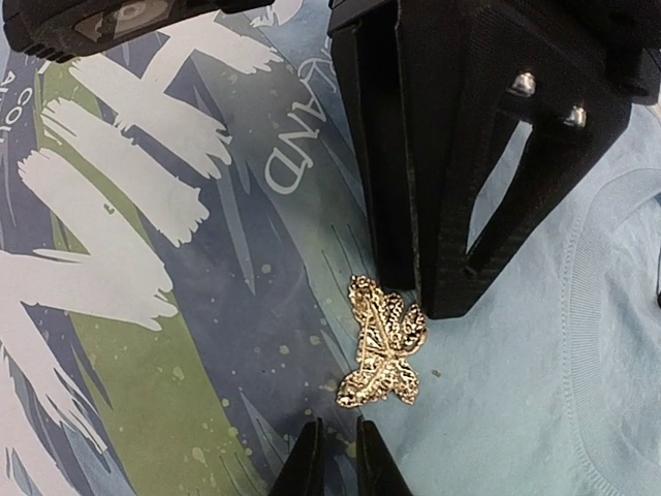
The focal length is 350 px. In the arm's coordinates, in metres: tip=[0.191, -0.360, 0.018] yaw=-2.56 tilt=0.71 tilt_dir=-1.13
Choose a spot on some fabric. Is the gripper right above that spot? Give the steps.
Fabric: at (184, 240)
Where the gripper would land: (338, 432)
Error right in the image: about -0.052 m
Error up in the image: about 0.062 m
Image right, in the arm's axes = (cos(yaw), sin(yaw)) = (cos(-2.56), sin(-2.56)) = (-0.836, -0.549)
Image up, in the arm's axes = (-sin(yaw), cos(yaw)) = (0.549, -0.836)
Move = error right * image right + error up * image up = -0.052 * (-0.836, -0.549) + 0.062 * (0.549, -0.836) = (0.078, -0.023) m
New position = tip + move = (0.191, -0.360) + (0.078, -0.023) = (0.269, -0.383) m
Length of the move = sqrt(0.078^2 + (-0.023)^2) = 0.081 m
Lined up (within 0.02 m)? 0.081 >= 0.02, so no
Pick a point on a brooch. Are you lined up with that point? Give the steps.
Brooch: at (390, 336)
Where the gripper would land: (338, 432)
Error right in the image: about 0.017 m
Error up in the image: about 0.030 m
Image right, in the arm's axes = (cos(yaw), sin(yaw)) = (cos(-2.56), sin(-2.56)) = (-0.836, -0.549)
Image up, in the arm's axes = (-sin(yaw), cos(yaw)) = (0.549, -0.836)
Move = error right * image right + error up * image up = 0.017 * (-0.836, -0.549) + 0.030 * (0.549, -0.836) = (0.002, -0.034) m
New position = tip + move = (0.191, -0.360) + (0.002, -0.034) = (0.193, -0.394) m
Length of the move = sqrt(0.002^2 + (-0.034)^2) = 0.034 m
Lined up (within 0.02 m)? 0.034 >= 0.02, so no
